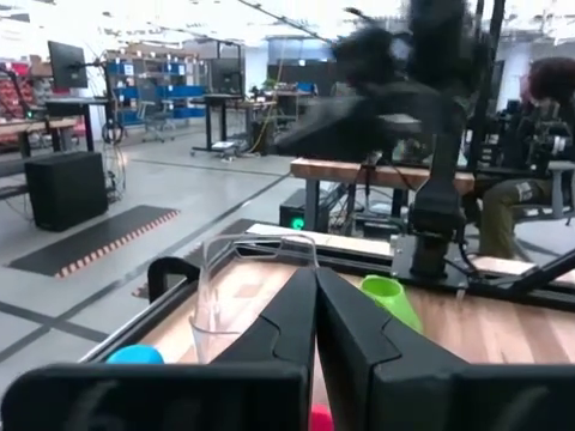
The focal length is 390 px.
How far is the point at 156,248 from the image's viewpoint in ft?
9.625

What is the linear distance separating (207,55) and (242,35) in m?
0.607

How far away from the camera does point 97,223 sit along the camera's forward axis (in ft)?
11.132

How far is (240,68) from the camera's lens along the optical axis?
552.5cm

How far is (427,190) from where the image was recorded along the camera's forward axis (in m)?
0.656

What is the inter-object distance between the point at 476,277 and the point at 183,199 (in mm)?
3733

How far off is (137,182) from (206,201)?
1.153 metres

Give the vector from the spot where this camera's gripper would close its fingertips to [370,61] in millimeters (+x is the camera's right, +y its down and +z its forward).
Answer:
(64, -155, 232)

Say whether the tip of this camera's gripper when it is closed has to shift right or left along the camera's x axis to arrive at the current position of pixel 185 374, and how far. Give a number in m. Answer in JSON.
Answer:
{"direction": "left", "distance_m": 0.018}

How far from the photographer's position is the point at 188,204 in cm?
398.7

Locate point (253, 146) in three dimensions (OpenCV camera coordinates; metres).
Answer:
(-0.531, -1.065, 6.013)

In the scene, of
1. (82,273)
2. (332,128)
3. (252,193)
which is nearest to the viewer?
(332,128)

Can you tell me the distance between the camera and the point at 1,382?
1.584 meters

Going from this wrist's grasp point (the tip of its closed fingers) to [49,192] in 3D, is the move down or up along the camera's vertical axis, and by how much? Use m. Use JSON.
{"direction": "up", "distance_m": 0.208}

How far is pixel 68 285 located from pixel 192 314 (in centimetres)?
216.1

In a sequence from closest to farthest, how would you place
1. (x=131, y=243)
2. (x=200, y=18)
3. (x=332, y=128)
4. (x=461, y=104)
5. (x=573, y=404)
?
(x=573, y=404)
(x=332, y=128)
(x=461, y=104)
(x=131, y=243)
(x=200, y=18)

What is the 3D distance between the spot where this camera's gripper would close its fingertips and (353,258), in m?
0.679

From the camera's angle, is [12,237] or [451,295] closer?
[451,295]

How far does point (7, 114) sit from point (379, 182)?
3250 mm

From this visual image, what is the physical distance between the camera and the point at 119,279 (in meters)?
2.467

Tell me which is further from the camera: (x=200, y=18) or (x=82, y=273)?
(x=200, y=18)

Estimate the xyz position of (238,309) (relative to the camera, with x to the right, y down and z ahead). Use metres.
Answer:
(-0.076, 0.147, 0.607)

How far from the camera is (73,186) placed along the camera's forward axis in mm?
3225

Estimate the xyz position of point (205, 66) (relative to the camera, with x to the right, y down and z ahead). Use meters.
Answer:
(-1.184, -2.147, 5.572)

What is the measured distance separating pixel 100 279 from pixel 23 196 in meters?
1.833

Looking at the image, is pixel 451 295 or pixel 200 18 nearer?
pixel 451 295

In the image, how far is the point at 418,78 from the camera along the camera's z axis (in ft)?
1.245
